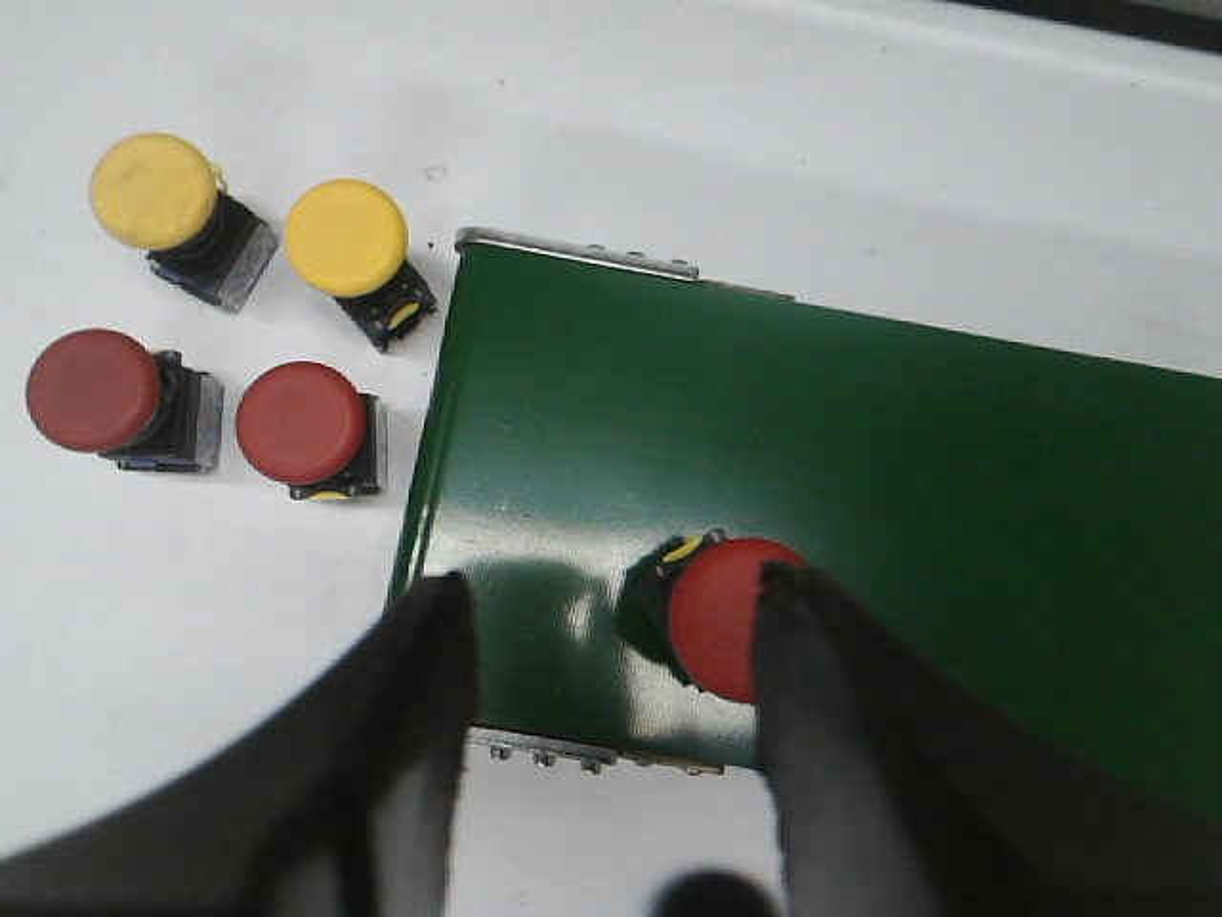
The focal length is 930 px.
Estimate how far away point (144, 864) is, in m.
0.061
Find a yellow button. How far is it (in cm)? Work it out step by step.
Position in the image: (346, 230)
Opposite edges: (285, 238), (407, 238)
Apparent size = 407 - 285 = 122 px
True size: about 3.8 cm
Depth = focal length * true size / apparent size = 930 * 3.8 / 122 = 29.0 cm
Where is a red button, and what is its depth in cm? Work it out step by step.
Position in the image: (302, 421)
Opposite edges: (257, 467), (345, 379)
Apparent size = sqrt((345 - 257)^2 + (467 - 379)^2) = 124 px
True size: about 3.7 cm
Depth = focal length * true size / apparent size = 930 * 3.7 / 124 = 27.8 cm
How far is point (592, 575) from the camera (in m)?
0.291
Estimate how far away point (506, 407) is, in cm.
29.7
